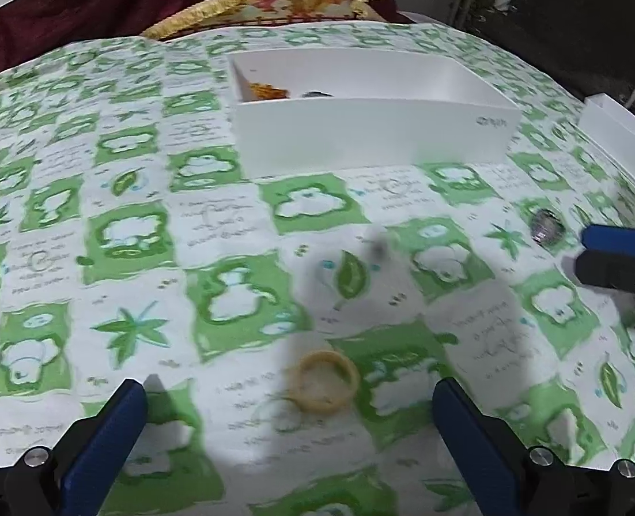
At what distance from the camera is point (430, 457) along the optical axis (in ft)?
0.326

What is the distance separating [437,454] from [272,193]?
0.140m

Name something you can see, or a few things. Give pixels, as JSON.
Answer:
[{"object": "pale yellow plastic ring", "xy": [325, 382]}]

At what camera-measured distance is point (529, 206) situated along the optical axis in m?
0.198

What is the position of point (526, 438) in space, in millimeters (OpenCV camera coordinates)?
(80, 65, 103)

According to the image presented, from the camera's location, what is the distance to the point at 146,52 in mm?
349

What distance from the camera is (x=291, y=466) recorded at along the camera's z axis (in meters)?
0.095

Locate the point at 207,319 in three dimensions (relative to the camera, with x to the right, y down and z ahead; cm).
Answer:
(-4.1, 2.3, 12.8)

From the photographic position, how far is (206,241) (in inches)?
6.02

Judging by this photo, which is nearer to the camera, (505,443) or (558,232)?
(505,443)

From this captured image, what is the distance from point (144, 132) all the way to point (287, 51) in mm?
115

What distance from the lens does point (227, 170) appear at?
0.190 m

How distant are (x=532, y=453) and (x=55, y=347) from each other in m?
0.165

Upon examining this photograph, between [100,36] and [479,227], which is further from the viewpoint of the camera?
[100,36]

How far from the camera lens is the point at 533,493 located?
54mm

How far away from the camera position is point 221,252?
150mm

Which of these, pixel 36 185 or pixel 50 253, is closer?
pixel 50 253

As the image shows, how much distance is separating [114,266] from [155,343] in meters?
0.047
